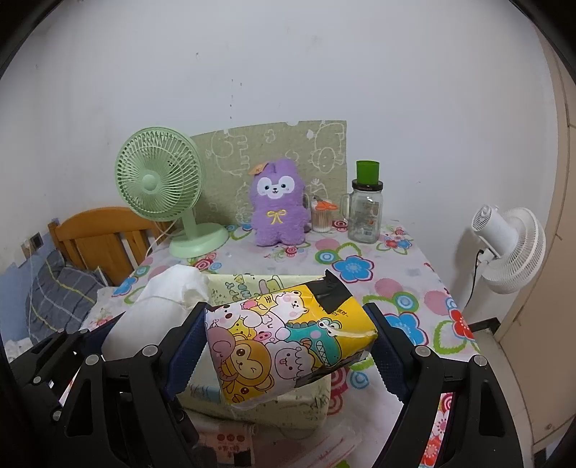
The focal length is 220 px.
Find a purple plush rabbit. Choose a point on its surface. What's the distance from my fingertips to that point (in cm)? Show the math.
Where the fingertips would meet: pixel (288, 307), depth ≈ 12.9 cm
Purple plush rabbit: pixel (280, 216), depth ≈ 50.0 cm
Ahead = object depth - fingertip depth = 50.0 - 12.9 = 37.1 cm
Right of the fingertips ≈ -1.3 cm
Down from the fingertips ≈ -10.4 cm
Straight-line distance = √(ahead² + right² + down²) = √(37.1² + (-1.3)² + (-10.4)²) = 38.6 cm
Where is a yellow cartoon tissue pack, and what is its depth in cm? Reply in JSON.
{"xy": [273, 343], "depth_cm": 8.6}
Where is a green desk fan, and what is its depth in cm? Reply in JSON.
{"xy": [158, 171], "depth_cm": 36.9}
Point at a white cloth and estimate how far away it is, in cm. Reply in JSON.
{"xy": [162, 306], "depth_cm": 12.0}
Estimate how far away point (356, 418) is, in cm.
18.1
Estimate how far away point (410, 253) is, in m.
0.445
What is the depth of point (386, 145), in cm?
51.3
